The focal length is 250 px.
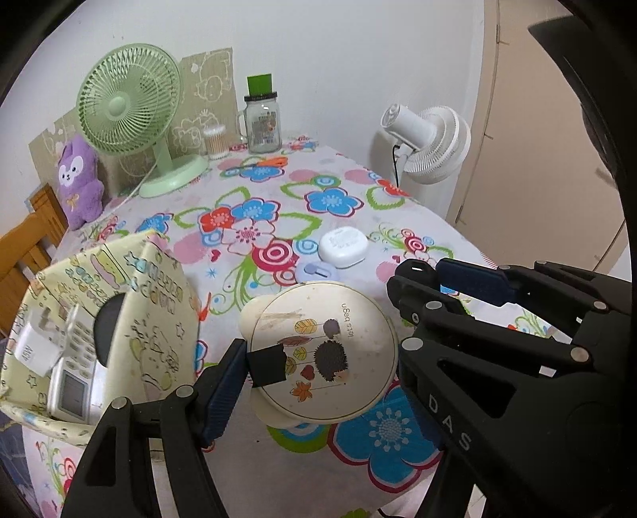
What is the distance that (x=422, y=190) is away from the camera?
1.067m

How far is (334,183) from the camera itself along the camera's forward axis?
37.8 cm

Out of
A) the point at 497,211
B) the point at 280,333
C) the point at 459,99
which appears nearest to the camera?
the point at 280,333

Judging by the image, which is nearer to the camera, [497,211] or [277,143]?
[277,143]

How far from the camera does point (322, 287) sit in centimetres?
12.9

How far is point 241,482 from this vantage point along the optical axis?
0.120 meters

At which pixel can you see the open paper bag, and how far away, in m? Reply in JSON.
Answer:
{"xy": [155, 339], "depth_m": 0.123}

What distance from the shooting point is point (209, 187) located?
38.9 centimetres

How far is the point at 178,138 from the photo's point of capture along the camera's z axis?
46.3 centimetres

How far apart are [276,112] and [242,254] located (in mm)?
369

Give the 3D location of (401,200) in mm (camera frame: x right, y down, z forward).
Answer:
(123, -118, 345)

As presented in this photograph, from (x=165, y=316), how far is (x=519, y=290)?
0.212m

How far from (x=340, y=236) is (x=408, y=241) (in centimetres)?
9.0

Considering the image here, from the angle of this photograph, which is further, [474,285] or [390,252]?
[390,252]

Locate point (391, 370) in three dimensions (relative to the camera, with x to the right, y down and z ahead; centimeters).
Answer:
(3.3, 4.3, 10.6)

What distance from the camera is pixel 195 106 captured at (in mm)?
430

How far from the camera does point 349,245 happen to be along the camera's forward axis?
24.6 centimetres

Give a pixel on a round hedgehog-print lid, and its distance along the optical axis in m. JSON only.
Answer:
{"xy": [325, 351], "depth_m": 0.110}

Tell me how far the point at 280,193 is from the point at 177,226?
16.5 cm
